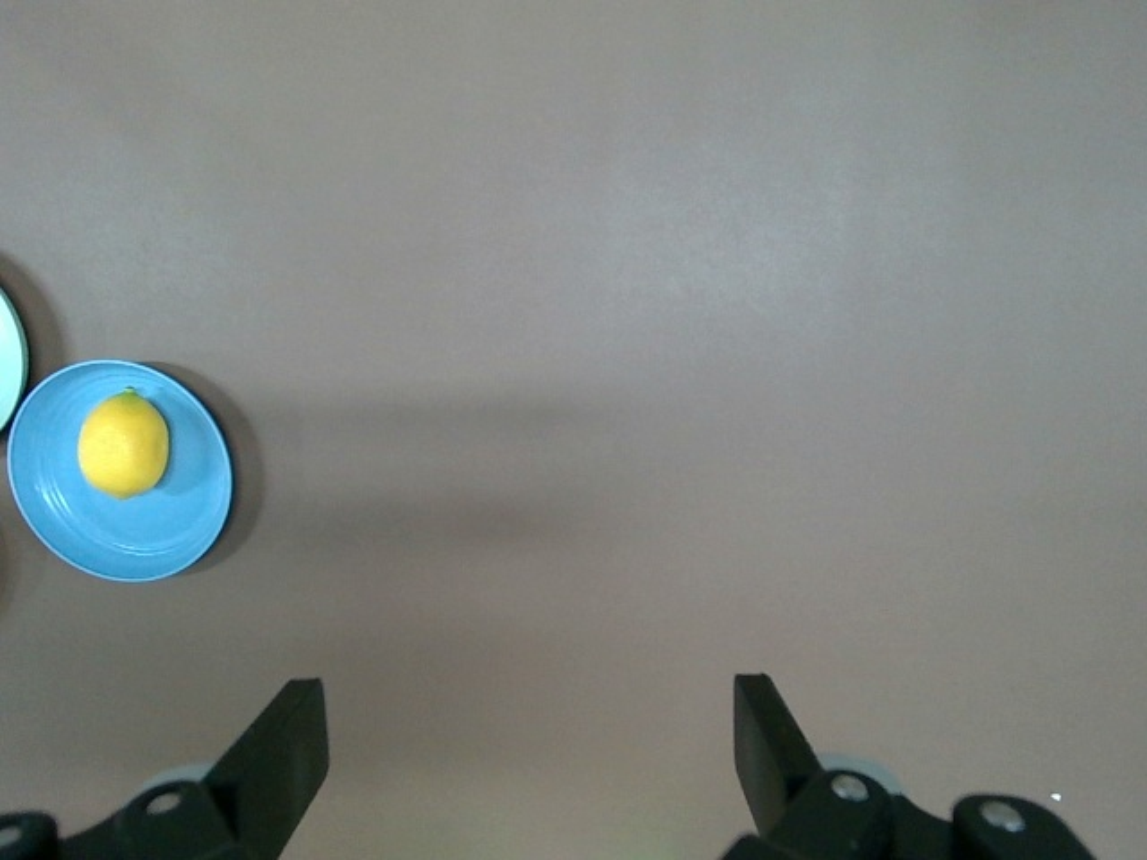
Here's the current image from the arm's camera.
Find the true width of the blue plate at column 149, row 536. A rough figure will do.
20 centimetres
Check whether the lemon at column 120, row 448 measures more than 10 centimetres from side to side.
no
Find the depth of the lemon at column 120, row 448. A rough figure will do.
56 centimetres
